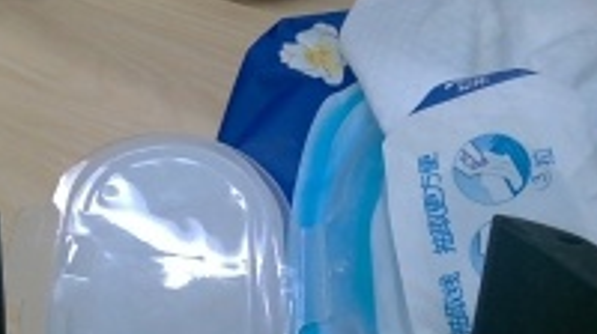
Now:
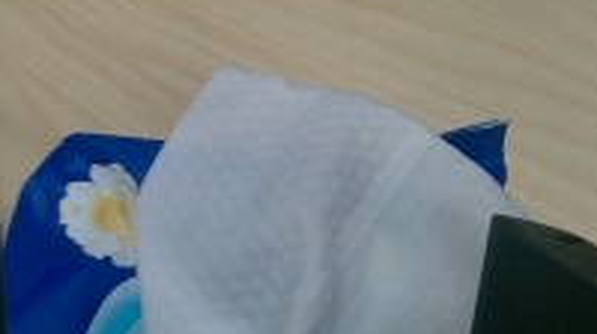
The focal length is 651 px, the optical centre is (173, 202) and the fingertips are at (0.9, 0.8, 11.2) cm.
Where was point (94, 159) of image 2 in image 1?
[299, 29]
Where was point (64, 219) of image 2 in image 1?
[284, 59]
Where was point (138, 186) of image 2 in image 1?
[339, 29]
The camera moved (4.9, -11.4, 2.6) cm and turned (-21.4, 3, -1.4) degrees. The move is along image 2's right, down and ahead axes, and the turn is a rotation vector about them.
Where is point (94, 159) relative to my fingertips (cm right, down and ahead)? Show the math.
In image 1: (299, 29)
Lens distortion: small
With the camera's turn undone = (299, 29) rotated by (21.4, -3, 1.4) degrees = (293, -269)
Disparity in y = -269 − 159 = -428 px
Pixels from centre = -269 − 202 = -471 px
Depth = (focal length × move down − pixels from centre × move ahead) / disparity = (651 × (-11.4) − (-471) × 2.6) / (-428) = (-7421.4 − (-1224.6)) / (-428) = -6196.8 / (-428) = 14.5 cm
Right of the camera = (x − centre x) × depth / focal length = (94 − 173) × 14.5 / 651 = -1.8 cm
Down from the camera = (y − centre y) × depth / focal length = (159 − 202) × 14.5 / 651 = -1.0 cm
Offset = (right, down, depth) − fingertips = (-1.8, -1.0, 14.5) − (0.9, 0.8, 11.2) = (-2.7, -1.8, 3.3) cm
Between the fingers? no
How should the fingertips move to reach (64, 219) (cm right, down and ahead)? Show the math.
In image 1: (284, 59)
Lens distortion: small
With the camera's turn undone = (284, 59) rotated by (21.4, -3, 1.4) degrees = (272, -228)
Disparity in y = -228 − 219 = -447 px
Pixels from centre = -228 − 202 = -430 px
Depth = (focal length × move down − pixels from centre × move ahead) / disparity = (651 × (-11.4) − (-430) × 2.6) / (-447) = (-7421.4 − (-1118)) / (-447) = -6303.4 / (-447) = 14.1 cm
Right of the camera = (x − centre x) × depth / focal length = (64 − 173) × 14.1 / 651 = -2.4 cm
Down from the camera = (y − centre y) × depth / focal length = (219 − 202) × 14.1 / 651 = 0.4 cm
Offset = (right, down, depth) − fingertips = (-2.4, 0.4, 14.1) − (0.9, 0.8, 11.2) = (-3.3, -0.4, 2.9) cm
Between the fingers? no
